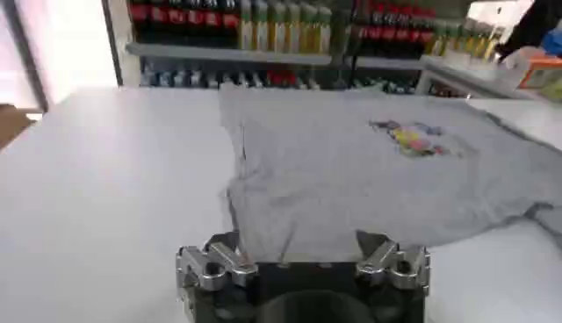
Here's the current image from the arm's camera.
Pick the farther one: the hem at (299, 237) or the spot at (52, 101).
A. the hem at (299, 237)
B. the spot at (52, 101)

B. the spot at (52, 101)

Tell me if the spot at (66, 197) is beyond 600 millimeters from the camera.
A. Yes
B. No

B. No

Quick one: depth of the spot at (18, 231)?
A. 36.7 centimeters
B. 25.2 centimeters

B. 25.2 centimeters

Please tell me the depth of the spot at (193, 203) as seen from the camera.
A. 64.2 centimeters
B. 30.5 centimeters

B. 30.5 centimeters

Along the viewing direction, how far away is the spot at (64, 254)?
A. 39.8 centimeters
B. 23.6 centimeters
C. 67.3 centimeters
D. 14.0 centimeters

B. 23.6 centimeters

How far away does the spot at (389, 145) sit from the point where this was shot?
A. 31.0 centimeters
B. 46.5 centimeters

B. 46.5 centimeters

